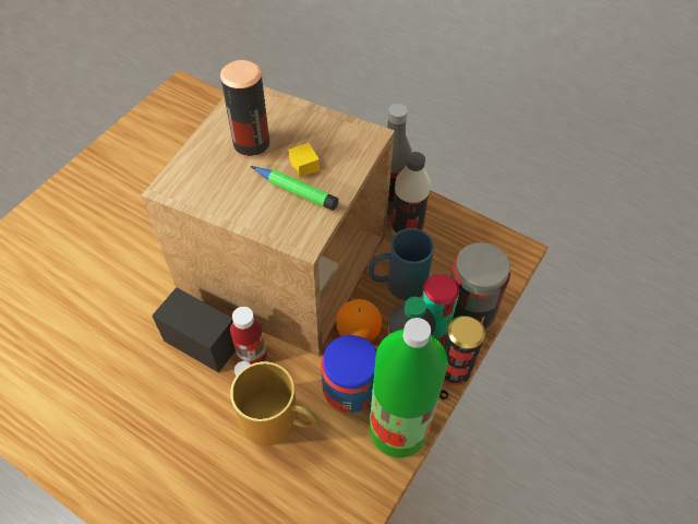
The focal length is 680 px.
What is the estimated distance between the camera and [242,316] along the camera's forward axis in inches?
38.64

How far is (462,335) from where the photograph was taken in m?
0.96

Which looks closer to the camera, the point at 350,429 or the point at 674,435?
the point at 350,429

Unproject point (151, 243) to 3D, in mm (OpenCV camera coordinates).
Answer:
(-353, -32, 1207)

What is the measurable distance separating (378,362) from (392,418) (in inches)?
4.07

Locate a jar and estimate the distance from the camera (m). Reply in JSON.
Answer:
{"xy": [348, 373], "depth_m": 0.961}

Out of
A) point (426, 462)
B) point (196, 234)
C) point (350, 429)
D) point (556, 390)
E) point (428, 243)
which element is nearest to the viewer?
point (196, 234)

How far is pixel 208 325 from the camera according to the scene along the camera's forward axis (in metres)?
1.02

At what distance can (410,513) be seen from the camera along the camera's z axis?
167.4cm

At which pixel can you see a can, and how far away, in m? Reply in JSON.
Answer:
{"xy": [462, 348], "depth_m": 0.953}

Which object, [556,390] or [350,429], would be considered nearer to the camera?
[350,429]

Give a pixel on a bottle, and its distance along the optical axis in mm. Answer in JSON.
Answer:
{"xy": [406, 389], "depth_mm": 799}

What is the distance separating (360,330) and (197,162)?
1.150 feet

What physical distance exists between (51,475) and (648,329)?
164.4cm

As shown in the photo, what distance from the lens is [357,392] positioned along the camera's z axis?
3.170 feet

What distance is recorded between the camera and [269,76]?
8.444 ft

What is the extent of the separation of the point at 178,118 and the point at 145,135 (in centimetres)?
7.7

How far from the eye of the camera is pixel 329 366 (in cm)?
96.7

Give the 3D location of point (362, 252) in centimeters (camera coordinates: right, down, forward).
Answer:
(2.4, -1.6, 118.3)

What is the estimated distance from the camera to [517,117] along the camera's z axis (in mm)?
2462
